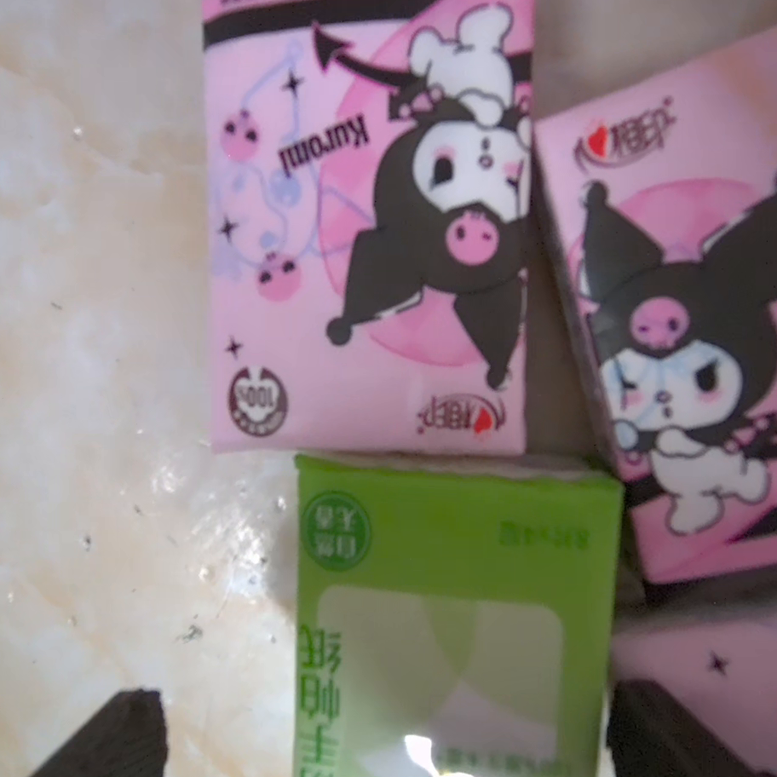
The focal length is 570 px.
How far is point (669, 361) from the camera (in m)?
0.083
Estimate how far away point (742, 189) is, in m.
0.079
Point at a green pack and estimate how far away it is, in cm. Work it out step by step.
Pixel: (456, 569)
Opposite edges: (296, 686), (604, 694)
Size in the image = √((604 − 296)² + (694 − 686)²) = 308 px
Physical size ≈ 5.0 cm
Distance from the camera = focal length × physical size ÷ size in the image = 570 × 5.0 ÷ 308 = 9.3 cm
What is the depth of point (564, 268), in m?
0.088
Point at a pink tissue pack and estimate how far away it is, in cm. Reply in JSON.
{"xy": [774, 263], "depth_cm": 7.9}
